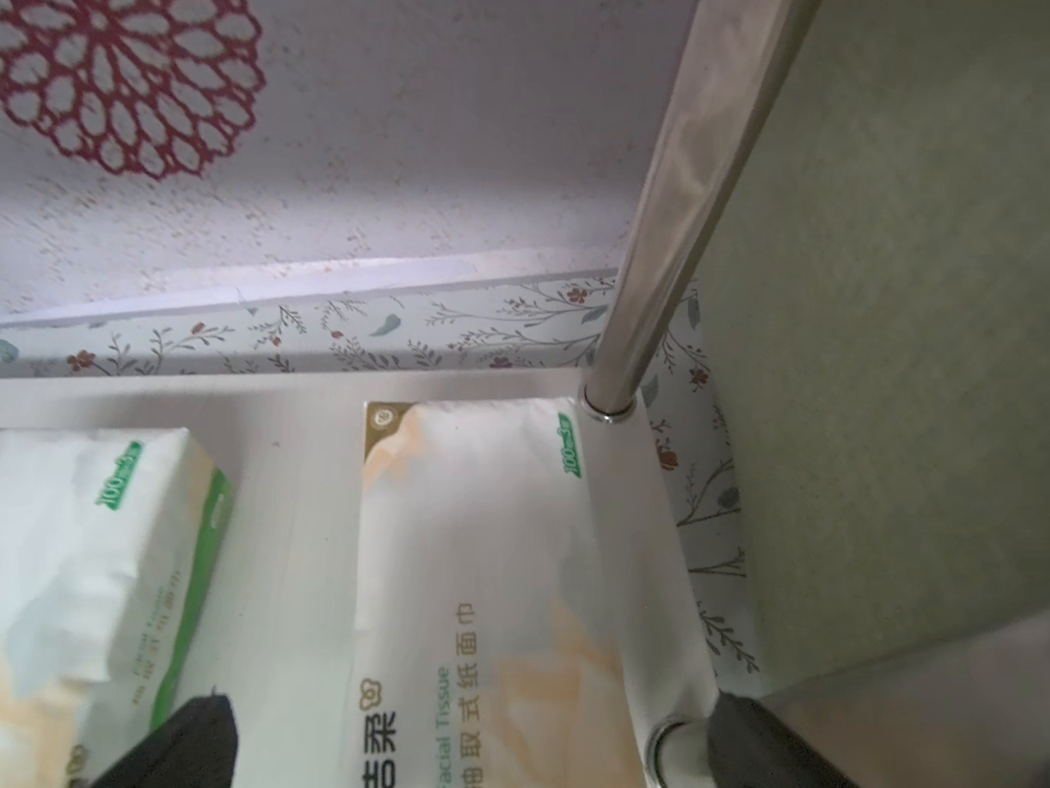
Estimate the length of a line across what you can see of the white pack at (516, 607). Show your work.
Real size ≈ 8.3 cm
Edges: (355, 614), (611, 604)
Size in the image = √((611 − 355)² + (614 − 604)²) = 256 px
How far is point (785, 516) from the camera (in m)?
0.178
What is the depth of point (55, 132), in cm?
32.7
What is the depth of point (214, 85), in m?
0.322
